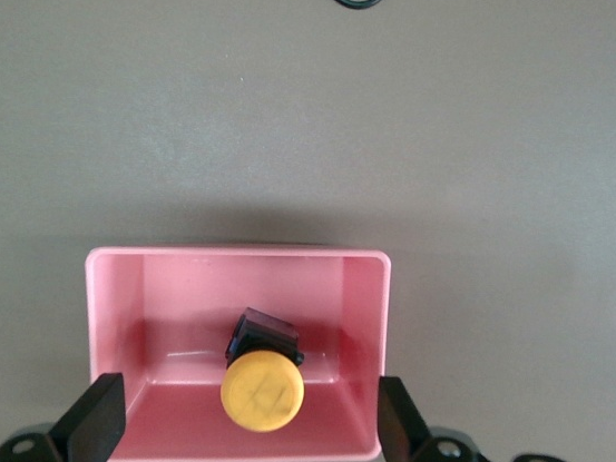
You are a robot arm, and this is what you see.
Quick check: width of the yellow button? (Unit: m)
~0.039 metres
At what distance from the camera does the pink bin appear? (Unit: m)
~0.276 metres
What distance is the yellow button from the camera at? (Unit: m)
~0.201 metres
